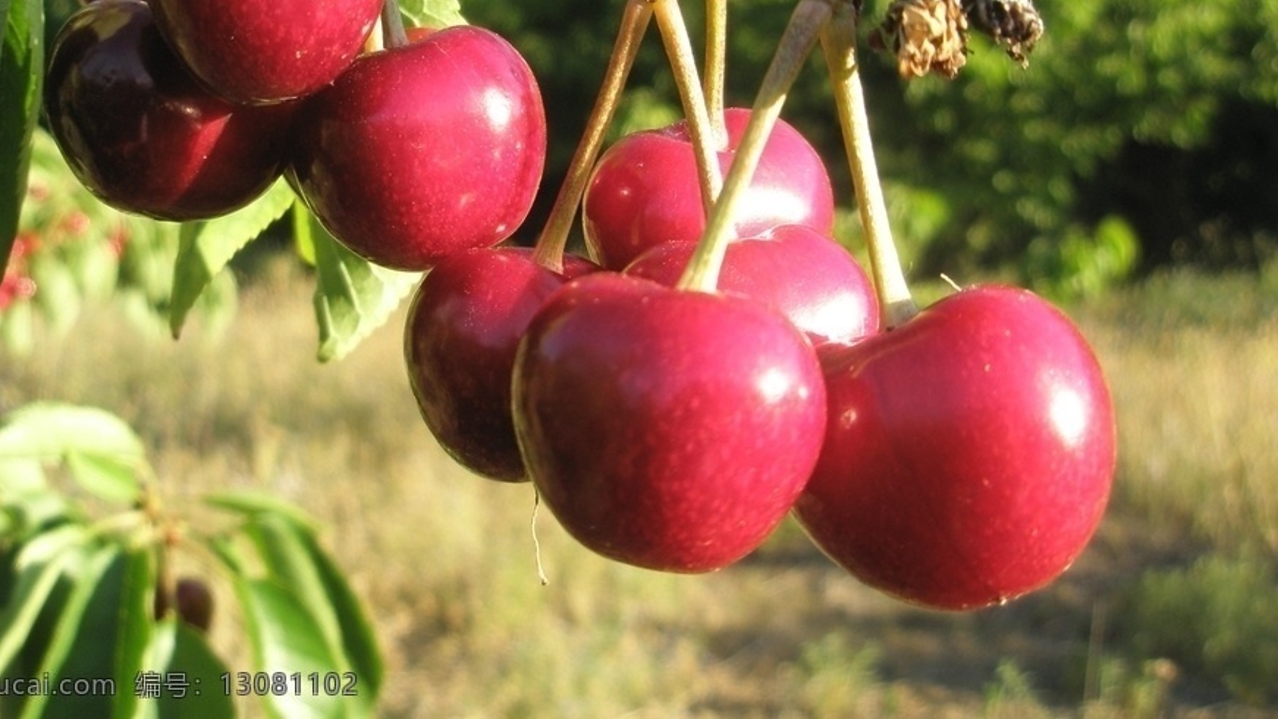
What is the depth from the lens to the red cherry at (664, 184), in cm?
15.3
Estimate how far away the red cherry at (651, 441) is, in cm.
12.2
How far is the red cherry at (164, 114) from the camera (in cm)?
15.5
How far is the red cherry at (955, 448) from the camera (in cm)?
12.7
